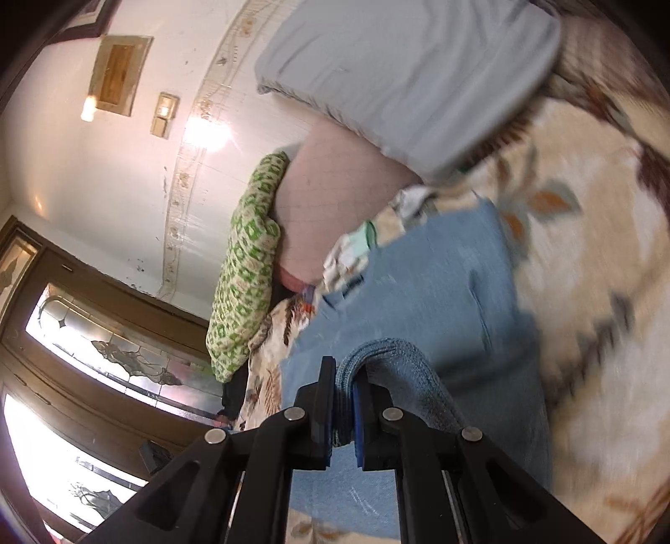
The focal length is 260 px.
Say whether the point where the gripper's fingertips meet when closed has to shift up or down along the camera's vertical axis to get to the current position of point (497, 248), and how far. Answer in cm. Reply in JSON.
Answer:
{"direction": "up", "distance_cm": 8.2}

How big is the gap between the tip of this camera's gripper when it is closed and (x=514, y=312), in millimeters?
160

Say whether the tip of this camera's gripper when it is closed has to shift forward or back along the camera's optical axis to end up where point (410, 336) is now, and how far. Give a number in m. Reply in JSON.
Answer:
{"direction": "forward", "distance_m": 0.154}

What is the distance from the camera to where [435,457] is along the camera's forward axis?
0.183ft

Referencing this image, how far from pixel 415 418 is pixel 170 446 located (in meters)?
1.418

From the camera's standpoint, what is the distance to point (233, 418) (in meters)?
0.840

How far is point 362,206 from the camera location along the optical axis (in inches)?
19.05

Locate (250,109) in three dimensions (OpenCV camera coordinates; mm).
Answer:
(-265, -546, 583)

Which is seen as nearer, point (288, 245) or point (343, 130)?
point (343, 130)

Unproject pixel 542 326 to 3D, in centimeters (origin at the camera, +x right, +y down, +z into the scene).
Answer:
(16.7, 2.6, 16.5)

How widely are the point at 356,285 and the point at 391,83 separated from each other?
0.334m

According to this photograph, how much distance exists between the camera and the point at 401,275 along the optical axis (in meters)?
0.348

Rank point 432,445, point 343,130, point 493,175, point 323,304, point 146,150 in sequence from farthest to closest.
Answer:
point 146,150 → point 323,304 → point 343,130 → point 493,175 → point 432,445

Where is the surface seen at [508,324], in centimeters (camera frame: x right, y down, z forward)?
(14.4, 2.6, 18.7)

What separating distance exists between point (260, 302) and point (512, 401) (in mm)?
634

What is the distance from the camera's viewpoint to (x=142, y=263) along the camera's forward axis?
1138 mm

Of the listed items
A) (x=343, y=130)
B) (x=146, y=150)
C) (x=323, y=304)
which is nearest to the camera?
(x=343, y=130)

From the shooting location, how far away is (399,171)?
1.353ft

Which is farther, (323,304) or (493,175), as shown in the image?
(323,304)

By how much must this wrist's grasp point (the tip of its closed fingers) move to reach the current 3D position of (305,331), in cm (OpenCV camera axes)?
(-7.7, 4.3, 42.7)

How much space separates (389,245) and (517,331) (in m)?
0.259

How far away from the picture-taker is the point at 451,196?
313 millimetres

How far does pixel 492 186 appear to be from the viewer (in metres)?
0.253

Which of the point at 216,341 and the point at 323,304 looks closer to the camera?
the point at 323,304

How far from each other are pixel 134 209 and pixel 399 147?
3.882 feet

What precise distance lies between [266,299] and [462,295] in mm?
560

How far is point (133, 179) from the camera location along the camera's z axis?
28.84 inches
